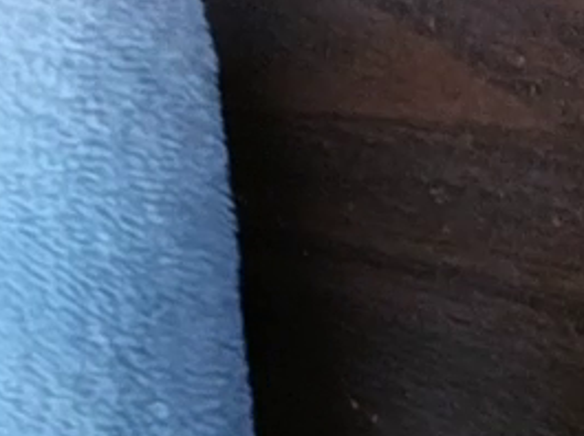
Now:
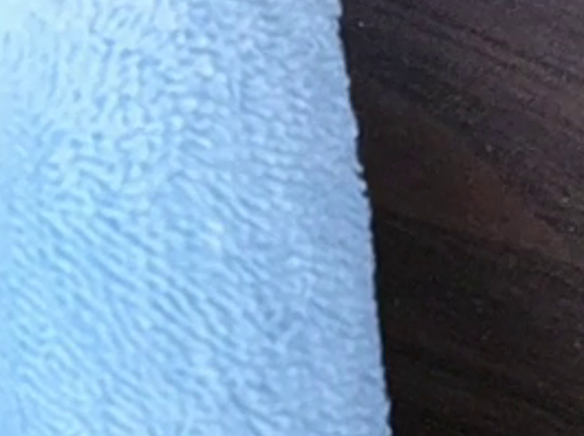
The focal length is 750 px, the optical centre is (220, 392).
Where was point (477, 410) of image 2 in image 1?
[446, 314]
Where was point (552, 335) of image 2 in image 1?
[523, 216]
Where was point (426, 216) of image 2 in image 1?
[373, 111]
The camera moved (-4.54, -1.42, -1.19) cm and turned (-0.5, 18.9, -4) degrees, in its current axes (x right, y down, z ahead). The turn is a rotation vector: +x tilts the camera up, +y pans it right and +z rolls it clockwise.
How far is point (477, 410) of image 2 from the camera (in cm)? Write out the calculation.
In image 1: (446, 314)
Lens distortion: too large to triangulate
Depth ≈ 12.1 cm
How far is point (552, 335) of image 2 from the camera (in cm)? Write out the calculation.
In image 1: (523, 216)
Lens distortion: too large to triangulate
Depth ≈ 11.8 cm
